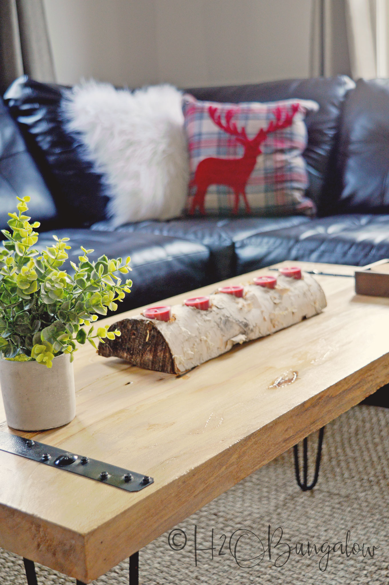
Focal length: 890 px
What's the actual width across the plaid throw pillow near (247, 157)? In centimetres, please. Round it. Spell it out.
forty-three centimetres
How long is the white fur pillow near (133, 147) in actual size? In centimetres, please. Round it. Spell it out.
fifty-four centimetres
